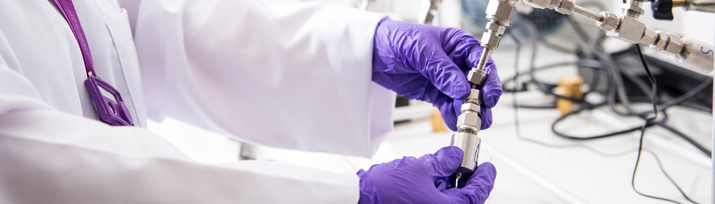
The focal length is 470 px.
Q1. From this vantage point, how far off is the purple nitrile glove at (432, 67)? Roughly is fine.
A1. 54 centimeters.

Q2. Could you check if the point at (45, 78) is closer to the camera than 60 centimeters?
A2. Yes.

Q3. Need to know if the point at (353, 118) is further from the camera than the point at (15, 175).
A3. Yes.

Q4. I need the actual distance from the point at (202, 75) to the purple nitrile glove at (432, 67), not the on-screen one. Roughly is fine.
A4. 33 centimeters.

